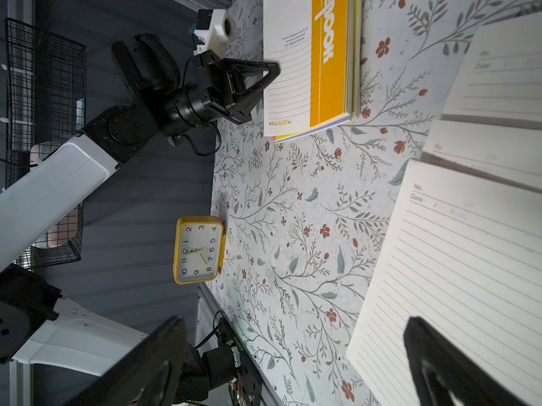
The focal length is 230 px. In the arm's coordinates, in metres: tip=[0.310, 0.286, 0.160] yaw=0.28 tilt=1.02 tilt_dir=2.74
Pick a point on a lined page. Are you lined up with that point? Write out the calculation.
Lined page: pixel (507, 263)
Spot straight below the gripper: (442, 278)
Offset right in the image ≈ 0.041 m
Offset up in the image ≈ 0.017 m
Image right, in the arm's axes = (cos(yaw), sin(yaw)) = (cos(0.28), sin(0.28)) = (0.961, 0.276)
Image up, in the arm's axes = (-sin(yaw), cos(yaw)) = (-0.276, 0.961)
Move = offset right × image right + offset up × image up = 0.041 × (0.961, 0.276) + 0.017 × (-0.276, 0.961) = (0.035, 0.028) m
Target = tip + move = (0.310, 0.286) + (0.035, 0.028) = (0.345, 0.314) m
Distance to move = √(0.035² + 0.028²) = 0.045 m
Lined up (within 0.02 m)? 0.045 ≥ 0.02, so no
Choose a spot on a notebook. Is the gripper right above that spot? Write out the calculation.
Notebook: pixel (311, 31)
Spot straight below the gripper: (442, 278)
Offset right in the image ≈ -0.119 m
Offset up in the image ≈ 0.266 m
Image right, in the arm's axes = (cos(yaw), sin(yaw)) = (cos(0.28), sin(0.28)) = (0.961, 0.276)
Image up, in the arm's axes = (-sin(yaw), cos(yaw)) = (-0.276, 0.961)
Move = offset right × image right + offset up × image up = -0.119 × (0.961, 0.276) + 0.266 × (-0.276, 0.961) = (-0.188, 0.223) m
Target = tip + move = (0.310, 0.286) + (-0.188, 0.223) = (0.122, 0.509) m
Distance to move = √((-0.188)² + 0.223²) = 0.292 m
Lined up (within 0.02 m)? 0.292 ≥ 0.02, so no
